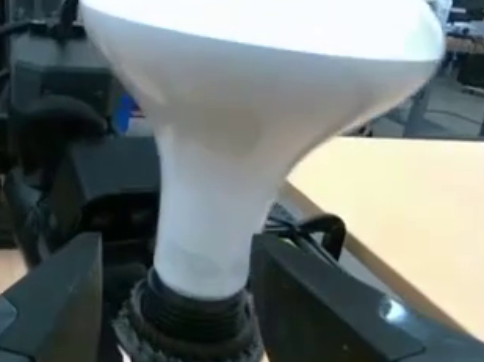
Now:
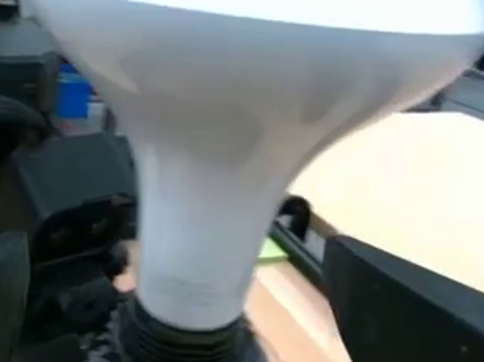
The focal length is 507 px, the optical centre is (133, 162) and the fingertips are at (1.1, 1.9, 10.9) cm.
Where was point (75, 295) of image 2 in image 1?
[114, 273]
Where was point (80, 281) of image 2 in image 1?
[119, 262]
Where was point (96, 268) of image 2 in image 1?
[135, 255]
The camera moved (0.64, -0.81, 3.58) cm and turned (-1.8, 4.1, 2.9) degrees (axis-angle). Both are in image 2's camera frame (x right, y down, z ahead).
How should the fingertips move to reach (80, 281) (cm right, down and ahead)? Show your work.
Match in image 1: (119, 262)
Lens distortion: small
With the camera's turn undone = (119, 262) rotated by (1.8, -4.1, -2.9) degrees = (87, 247)
Shift in y = 247 − 281 = -34 px
Pixels from centre = 247 − 162 = 85 px
Depth = (focal length × move down − pixels from centre × move ahead) ÷ shift = (507 × (-0.81) − 85 × 3.58) ÷ (-34) = (-410.67 − 304.3) ÷ (-34) = -714.97 ÷ (-34) = 21.0 cm
Right of the camera = (x − centre x) × depth ÷ focal length = (80 − 133) × 21.0 ÷ 507 = -2.2 cm
Down from the camera = (y − centre y) × depth ÷ focal length = (281 − 162) × 21.0 ÷ 507 = 4.9 cm
From the fingertips = (right, down, depth) − fingertips = (-2.2, 4.9, 21.0) − (1.1, 1.9, 10.9) = (-3.3, 3.0, 10.1) cm
If I closed now, would that point be between the fingertips? no
